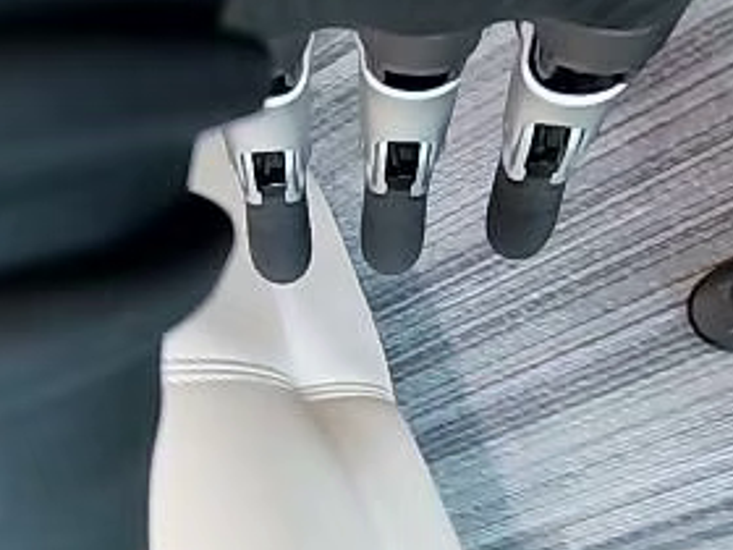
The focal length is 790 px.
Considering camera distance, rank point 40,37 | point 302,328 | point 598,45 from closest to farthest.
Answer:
point 40,37 < point 598,45 < point 302,328

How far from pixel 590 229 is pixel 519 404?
14.1 centimetres

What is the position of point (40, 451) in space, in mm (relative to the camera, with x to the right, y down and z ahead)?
(-23, 12, 54)

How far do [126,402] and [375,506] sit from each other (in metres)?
0.418

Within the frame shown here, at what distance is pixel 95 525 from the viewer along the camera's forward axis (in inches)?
2.33

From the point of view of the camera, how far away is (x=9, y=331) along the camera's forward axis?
0.050 m

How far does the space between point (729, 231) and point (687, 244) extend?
27 millimetres

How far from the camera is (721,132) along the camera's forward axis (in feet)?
1.843

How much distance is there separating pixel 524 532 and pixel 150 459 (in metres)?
0.577

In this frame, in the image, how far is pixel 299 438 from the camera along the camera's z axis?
0.415 m

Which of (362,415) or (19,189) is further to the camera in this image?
(362,415)

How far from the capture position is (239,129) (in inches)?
5.70

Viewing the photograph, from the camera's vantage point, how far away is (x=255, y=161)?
0.152 m

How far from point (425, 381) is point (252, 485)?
0.290 m

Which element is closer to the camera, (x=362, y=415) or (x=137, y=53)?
(x=137, y=53)

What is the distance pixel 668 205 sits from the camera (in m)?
0.573

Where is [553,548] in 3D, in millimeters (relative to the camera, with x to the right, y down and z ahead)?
(140, 205, 585)

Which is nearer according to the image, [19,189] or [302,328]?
[19,189]

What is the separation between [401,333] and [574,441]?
15.7 cm

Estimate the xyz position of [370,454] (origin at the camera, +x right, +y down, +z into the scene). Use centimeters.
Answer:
(0.3, 11.2, 48.5)

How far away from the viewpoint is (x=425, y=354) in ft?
2.081

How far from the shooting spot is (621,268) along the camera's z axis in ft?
1.912

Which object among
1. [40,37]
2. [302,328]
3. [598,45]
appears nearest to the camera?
[40,37]
